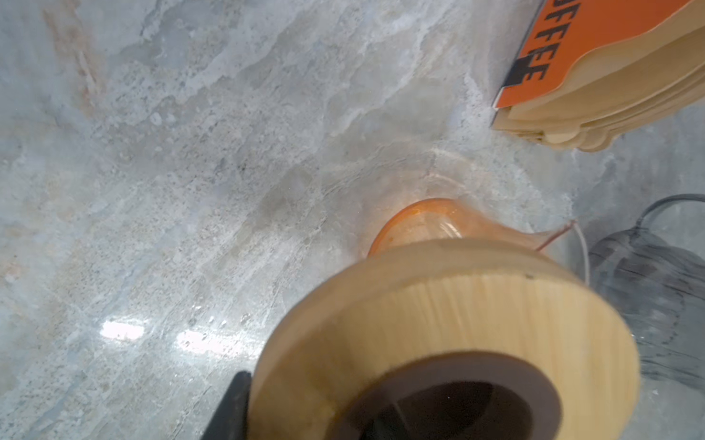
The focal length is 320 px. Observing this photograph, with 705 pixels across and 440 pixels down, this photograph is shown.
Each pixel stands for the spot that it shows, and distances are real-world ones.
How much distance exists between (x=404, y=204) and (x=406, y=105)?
0.063 m

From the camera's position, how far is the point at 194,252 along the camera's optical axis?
18.0 centimetres

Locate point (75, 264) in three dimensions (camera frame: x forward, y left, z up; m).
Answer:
(0.157, 0.151, -0.023)

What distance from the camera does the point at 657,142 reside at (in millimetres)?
316

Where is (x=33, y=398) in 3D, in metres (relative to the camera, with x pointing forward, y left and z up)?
(0.158, 0.175, -0.091)

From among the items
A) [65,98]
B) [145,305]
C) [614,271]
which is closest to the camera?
[65,98]

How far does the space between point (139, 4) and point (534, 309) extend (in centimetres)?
21.0

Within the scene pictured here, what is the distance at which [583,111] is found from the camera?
0.715 ft

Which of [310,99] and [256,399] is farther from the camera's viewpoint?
[310,99]

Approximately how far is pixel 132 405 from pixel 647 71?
34.3cm

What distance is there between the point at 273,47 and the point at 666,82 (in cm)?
22.7

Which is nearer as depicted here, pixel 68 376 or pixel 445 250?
pixel 445 250

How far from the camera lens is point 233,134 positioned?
0.179m

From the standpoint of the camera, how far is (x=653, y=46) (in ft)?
0.586

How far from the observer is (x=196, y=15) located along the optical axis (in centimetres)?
16.3

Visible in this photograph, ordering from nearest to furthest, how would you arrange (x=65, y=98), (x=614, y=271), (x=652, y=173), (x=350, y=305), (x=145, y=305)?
(x=350, y=305) < (x=65, y=98) < (x=145, y=305) < (x=614, y=271) < (x=652, y=173)

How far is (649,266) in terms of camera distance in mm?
261

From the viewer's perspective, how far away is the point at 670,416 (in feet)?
1.248

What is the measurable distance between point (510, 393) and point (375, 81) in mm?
176

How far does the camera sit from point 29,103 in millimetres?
139

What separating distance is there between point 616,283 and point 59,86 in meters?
0.376

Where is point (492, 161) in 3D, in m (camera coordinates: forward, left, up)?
(0.252, -0.101, 0.041)

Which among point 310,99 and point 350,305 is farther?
point 310,99
